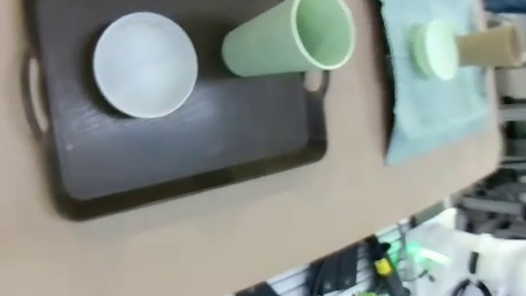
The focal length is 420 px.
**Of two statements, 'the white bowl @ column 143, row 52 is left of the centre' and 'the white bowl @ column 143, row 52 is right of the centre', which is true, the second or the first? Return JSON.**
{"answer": "the first"}

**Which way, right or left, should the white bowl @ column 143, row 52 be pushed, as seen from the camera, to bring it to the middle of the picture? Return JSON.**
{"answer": "right"}

